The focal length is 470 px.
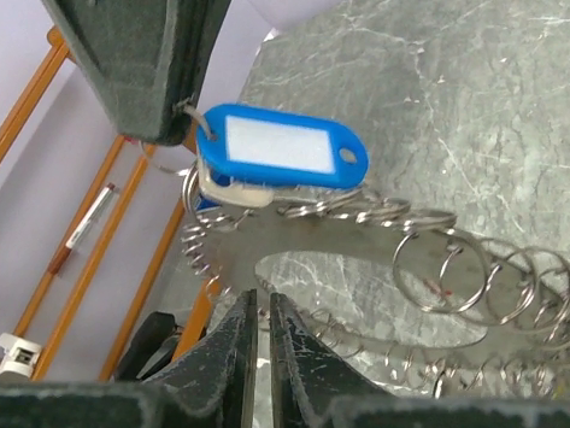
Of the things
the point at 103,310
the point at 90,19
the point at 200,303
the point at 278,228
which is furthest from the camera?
the point at 103,310

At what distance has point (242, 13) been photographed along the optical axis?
0.933 m

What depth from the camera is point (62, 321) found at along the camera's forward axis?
1.632ft

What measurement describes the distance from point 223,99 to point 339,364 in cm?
85.3

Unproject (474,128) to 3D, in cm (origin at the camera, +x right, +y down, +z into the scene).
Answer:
(18.5, -8.3, 47.3)

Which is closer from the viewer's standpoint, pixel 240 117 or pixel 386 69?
pixel 240 117

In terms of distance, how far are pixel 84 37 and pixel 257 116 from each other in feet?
0.150

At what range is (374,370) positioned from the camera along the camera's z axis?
1.312 ft

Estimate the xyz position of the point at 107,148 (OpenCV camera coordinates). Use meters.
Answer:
(-0.268, -0.098, 0.710)

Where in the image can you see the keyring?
(246,242)

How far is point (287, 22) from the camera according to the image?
3.122 ft

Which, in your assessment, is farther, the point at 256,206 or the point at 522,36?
the point at 522,36

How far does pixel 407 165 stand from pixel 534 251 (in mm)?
180

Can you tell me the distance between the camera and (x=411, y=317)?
406 millimetres

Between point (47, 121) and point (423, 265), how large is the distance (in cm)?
65.2

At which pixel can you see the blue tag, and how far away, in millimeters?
(287, 151), 124 millimeters

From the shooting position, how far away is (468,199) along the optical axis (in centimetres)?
43.4

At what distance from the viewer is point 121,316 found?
0.700 meters

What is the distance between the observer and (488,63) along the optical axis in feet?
1.661
